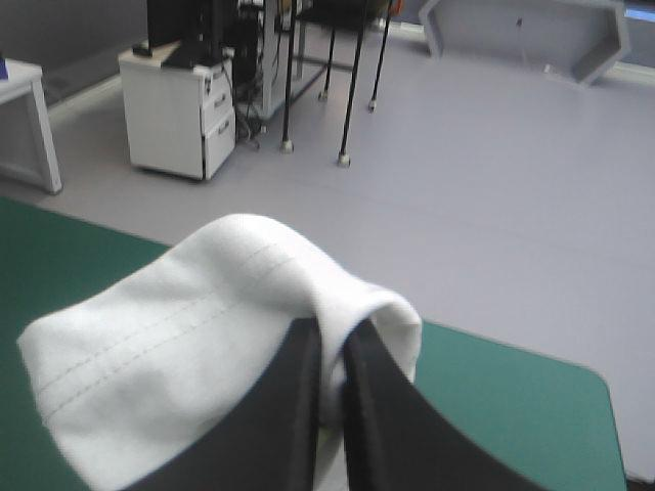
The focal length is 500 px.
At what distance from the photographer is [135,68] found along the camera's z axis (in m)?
2.244

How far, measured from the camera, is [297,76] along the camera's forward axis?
341.9 centimetres

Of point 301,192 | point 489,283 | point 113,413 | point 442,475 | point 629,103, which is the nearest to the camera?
point 442,475

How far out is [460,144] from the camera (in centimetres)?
325.6

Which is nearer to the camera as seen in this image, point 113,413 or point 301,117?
point 113,413

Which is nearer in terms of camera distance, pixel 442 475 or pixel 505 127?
pixel 442 475

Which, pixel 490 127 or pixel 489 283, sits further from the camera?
pixel 490 127

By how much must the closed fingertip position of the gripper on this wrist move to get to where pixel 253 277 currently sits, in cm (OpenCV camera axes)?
(-1.9, -1.8, 0.2)

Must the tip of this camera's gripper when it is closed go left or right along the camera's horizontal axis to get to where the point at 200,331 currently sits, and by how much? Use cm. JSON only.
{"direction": "left", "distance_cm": 3.3}

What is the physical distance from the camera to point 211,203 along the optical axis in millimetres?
2421

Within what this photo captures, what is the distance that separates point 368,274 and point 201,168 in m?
1.001

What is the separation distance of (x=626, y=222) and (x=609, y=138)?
3.856 ft

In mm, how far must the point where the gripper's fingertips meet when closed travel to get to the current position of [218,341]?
28

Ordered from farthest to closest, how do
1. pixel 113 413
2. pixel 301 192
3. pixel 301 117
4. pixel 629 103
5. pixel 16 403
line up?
pixel 629 103
pixel 301 117
pixel 301 192
pixel 16 403
pixel 113 413

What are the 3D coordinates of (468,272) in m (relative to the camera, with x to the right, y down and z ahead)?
(0.612, 0.220, 2.189)

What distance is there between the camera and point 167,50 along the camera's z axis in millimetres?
2306

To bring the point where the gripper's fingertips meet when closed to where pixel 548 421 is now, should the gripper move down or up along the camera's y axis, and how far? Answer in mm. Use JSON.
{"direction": "down", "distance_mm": 250}

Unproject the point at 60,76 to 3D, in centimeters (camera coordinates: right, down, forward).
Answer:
(-161.8, -88.8, 311.0)

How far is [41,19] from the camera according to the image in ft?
9.401

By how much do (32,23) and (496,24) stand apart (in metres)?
3.885

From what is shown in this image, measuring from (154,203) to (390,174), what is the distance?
1265 mm

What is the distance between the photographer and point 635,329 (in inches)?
79.00

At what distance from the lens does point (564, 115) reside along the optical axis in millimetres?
3897

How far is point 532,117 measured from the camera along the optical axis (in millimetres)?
3781

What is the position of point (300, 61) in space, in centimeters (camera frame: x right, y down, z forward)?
(-17.5, -107.3, 339.7)

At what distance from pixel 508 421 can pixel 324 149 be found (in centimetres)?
241.8

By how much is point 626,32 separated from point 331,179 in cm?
328.5
